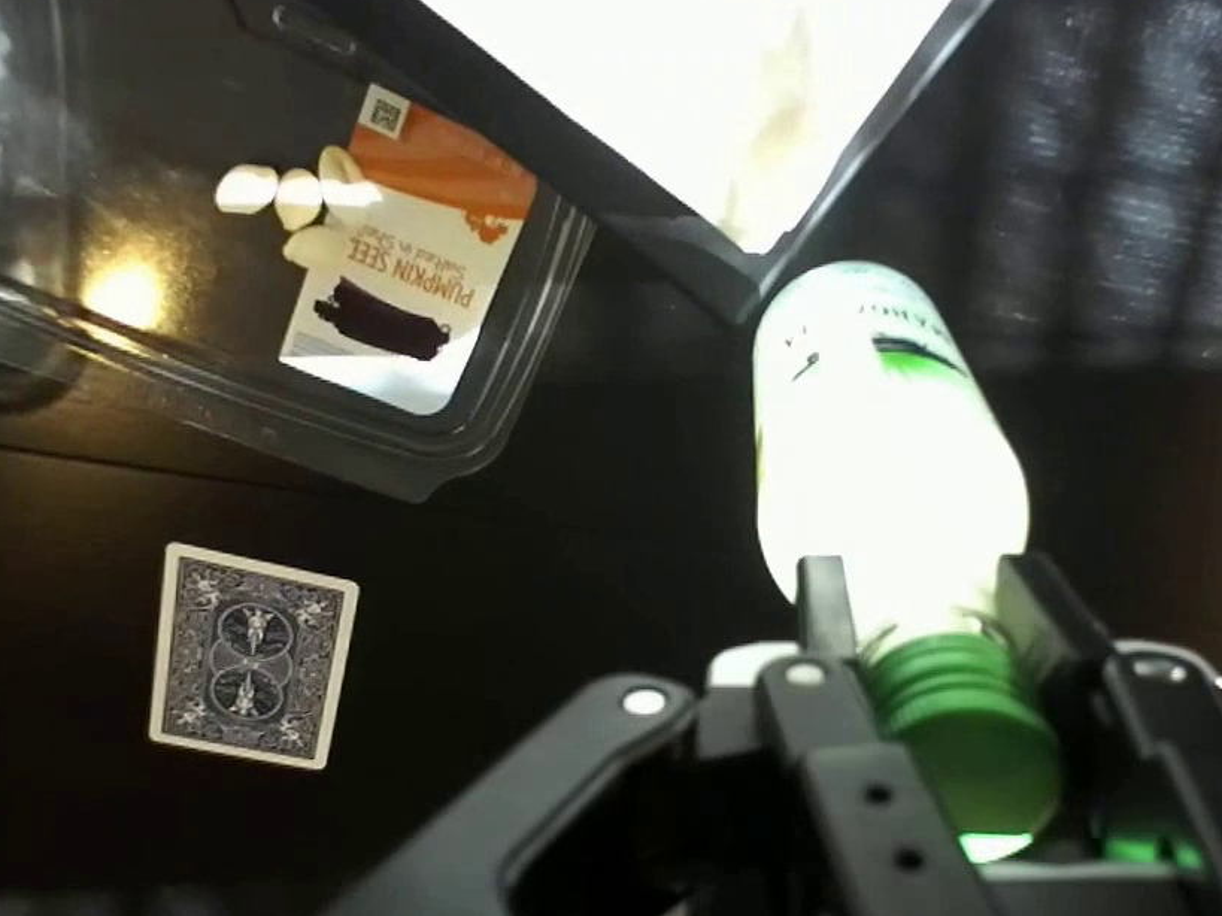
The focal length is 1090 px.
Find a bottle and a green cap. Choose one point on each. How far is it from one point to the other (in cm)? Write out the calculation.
Bottle: at (893, 490), depth ≈ 18.0 cm
Green cap: at (945, 691), depth ≈ 13.7 cm
Offset in the image plane ≈ 2.6 cm
Depth offset = 18.0 − 13.7 = 4.3 cm
Distance = √(offset in the image plane² + depth offset²) = √(2.6² + 4.3²) = 5.0 cm
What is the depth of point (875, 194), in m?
0.333
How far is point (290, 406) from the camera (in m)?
0.347
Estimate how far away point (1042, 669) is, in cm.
14.7
